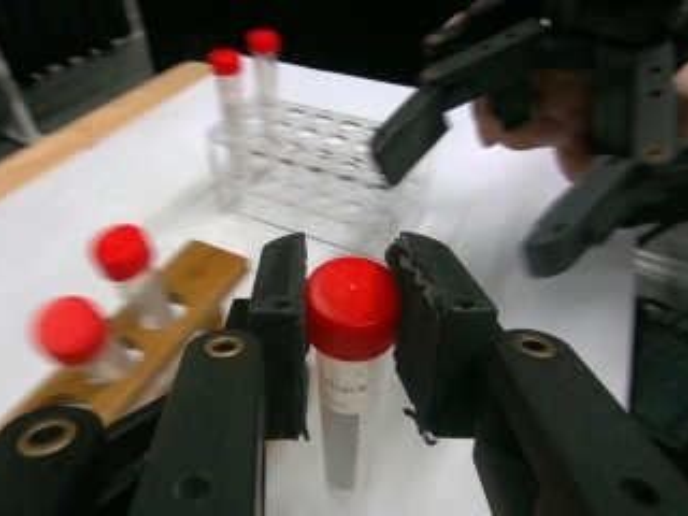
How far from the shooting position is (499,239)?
0.373 m

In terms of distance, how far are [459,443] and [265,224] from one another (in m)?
0.218

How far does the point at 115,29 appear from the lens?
2247 mm

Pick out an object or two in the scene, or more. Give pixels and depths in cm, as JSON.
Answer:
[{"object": "tube", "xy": [349, 355], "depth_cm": 8.8}]

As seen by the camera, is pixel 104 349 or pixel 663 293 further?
pixel 663 293

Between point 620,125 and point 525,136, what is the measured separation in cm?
7.2

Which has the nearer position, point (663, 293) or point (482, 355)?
point (482, 355)

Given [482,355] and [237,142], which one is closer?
[482,355]

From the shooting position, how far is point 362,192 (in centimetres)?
30.9

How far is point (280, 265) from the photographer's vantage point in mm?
88

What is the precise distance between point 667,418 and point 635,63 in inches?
9.22

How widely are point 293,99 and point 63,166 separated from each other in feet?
0.851

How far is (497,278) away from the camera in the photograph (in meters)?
0.343

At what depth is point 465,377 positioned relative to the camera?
0.075m

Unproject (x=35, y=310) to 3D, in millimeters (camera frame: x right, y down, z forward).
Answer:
(-214, 37, 306)

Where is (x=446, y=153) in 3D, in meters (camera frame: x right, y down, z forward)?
(0.099, -0.102, 0.467)

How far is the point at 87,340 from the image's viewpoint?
13.9 centimetres

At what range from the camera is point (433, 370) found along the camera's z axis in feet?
0.250
